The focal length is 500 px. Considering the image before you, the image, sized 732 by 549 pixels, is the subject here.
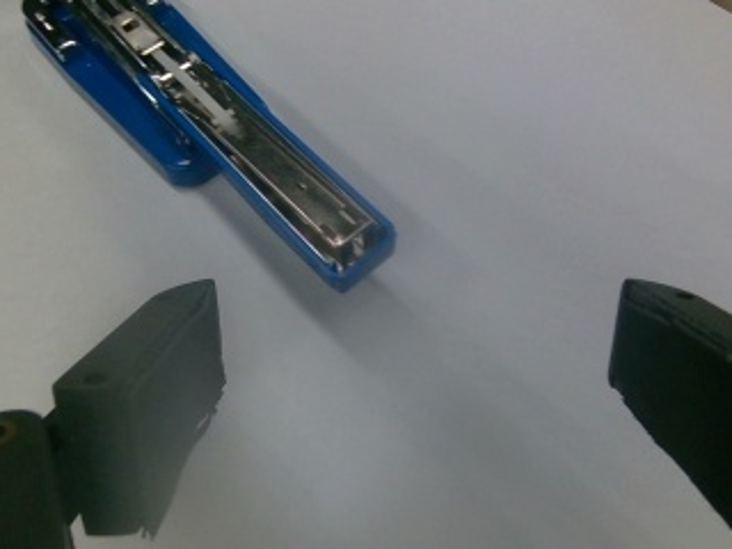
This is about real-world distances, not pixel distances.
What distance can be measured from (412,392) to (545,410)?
0.135 ft

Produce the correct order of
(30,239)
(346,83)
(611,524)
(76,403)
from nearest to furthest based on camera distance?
(76,403), (611,524), (30,239), (346,83)

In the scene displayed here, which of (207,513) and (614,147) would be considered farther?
(614,147)

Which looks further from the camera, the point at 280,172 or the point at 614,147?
the point at 614,147

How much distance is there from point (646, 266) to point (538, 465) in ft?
0.26

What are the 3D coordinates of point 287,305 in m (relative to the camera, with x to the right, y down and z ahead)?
(-0.027, 0.011, 0.171)

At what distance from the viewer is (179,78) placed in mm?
174

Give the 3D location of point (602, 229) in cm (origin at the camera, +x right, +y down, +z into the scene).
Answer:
(8.6, -1.6, 17.8)

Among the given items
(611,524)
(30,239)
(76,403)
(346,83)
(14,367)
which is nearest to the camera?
(76,403)

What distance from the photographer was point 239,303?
6.77 inches

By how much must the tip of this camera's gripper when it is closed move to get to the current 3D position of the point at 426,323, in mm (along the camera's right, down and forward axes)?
(11, 10, 54)

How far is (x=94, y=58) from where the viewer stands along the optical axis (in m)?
0.21

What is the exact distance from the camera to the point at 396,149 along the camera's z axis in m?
0.20

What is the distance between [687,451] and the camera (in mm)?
78

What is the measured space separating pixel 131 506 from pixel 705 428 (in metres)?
0.08

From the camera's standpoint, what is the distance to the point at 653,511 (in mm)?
140

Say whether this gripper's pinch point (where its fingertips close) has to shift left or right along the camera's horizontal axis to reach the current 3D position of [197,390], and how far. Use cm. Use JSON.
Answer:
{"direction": "left", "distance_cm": 3.9}

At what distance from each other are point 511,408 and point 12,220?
19.4 cm

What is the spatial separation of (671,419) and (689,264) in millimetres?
113

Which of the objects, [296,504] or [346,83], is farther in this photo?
[346,83]

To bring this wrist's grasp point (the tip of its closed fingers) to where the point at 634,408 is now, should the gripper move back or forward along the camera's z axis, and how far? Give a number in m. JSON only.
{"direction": "back", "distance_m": 0.022}

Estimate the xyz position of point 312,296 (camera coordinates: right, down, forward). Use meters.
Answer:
(-0.018, 0.007, 0.172)

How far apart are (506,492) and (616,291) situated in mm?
77

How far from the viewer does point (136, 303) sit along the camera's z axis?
173 mm

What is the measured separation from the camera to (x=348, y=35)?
8.88 inches

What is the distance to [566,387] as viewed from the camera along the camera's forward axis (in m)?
0.16

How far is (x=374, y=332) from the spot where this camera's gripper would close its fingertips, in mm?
55
